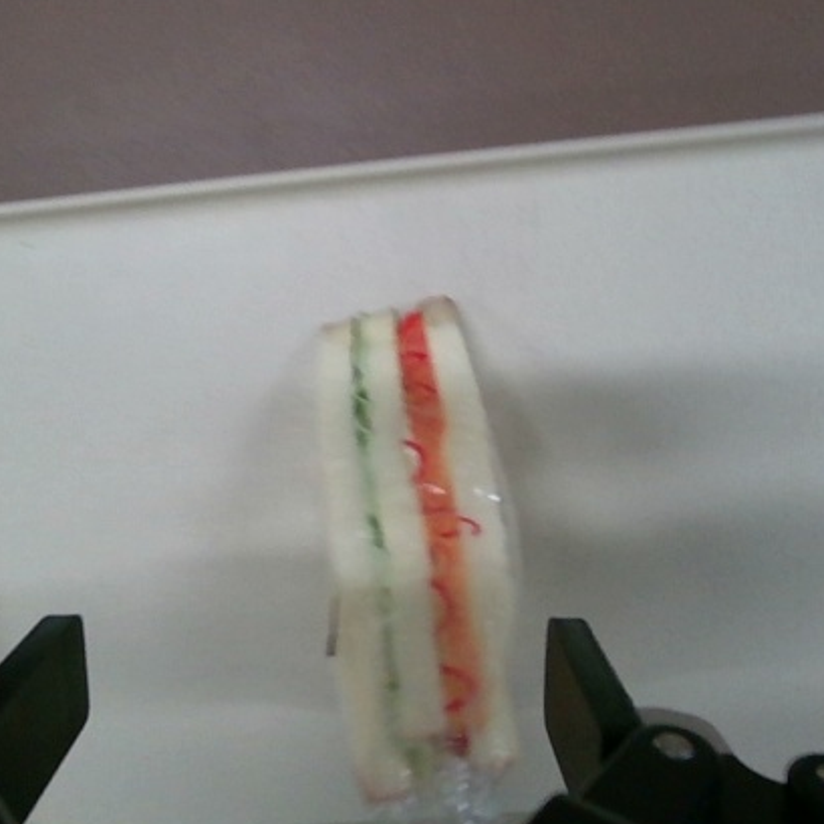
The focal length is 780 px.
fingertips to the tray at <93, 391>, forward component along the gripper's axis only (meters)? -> 0.126 meters
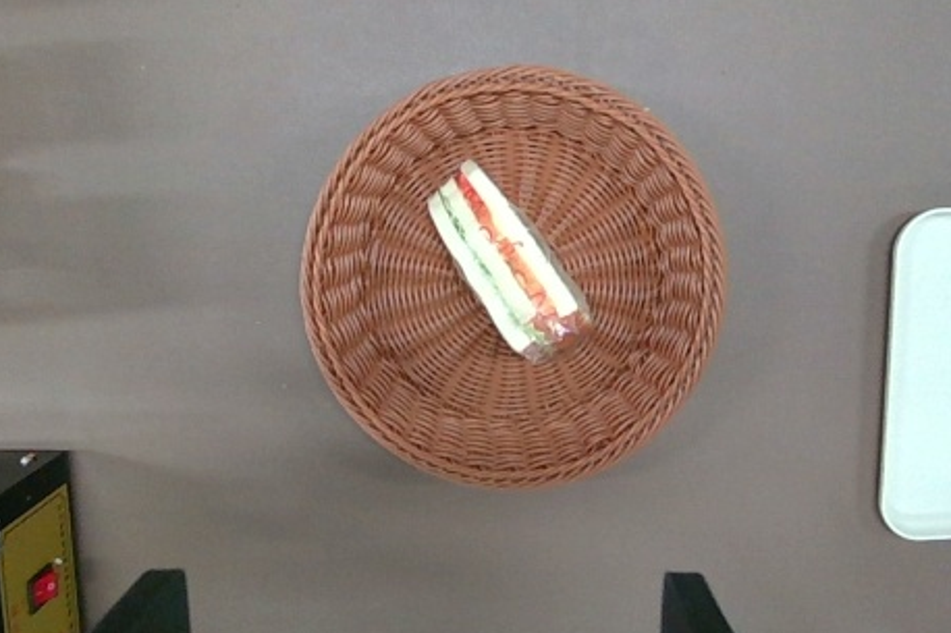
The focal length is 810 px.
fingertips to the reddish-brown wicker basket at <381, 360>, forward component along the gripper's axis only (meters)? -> 0.435 meters
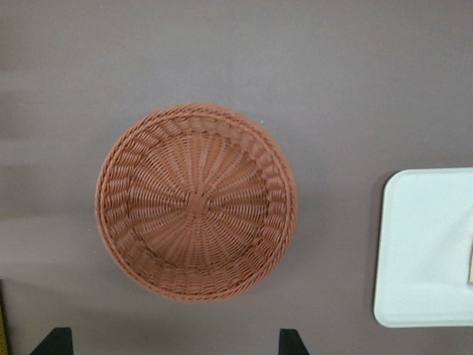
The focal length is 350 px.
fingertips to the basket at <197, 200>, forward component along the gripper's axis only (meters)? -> 0.389 meters
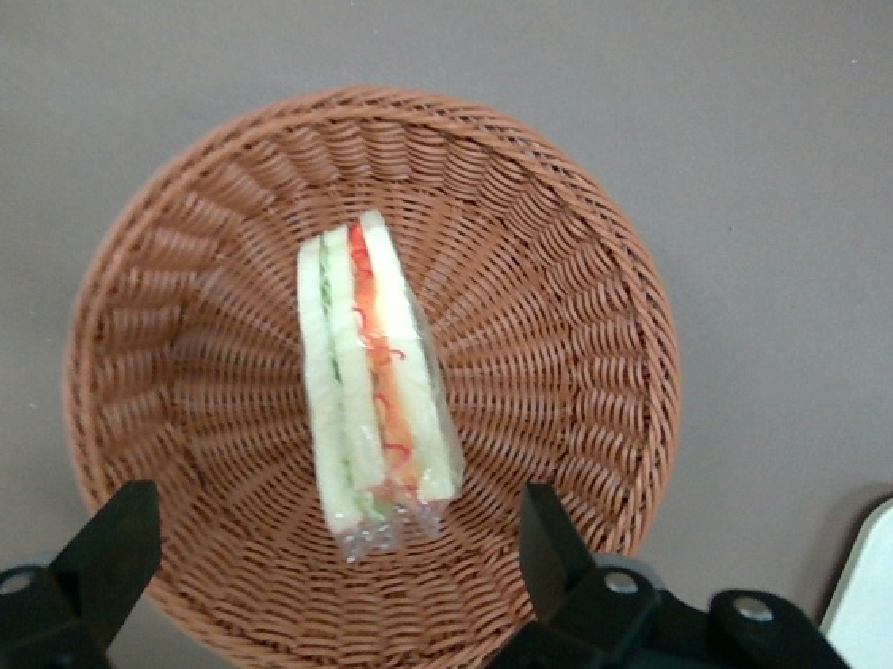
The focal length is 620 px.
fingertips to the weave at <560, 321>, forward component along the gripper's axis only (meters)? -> 0.172 meters
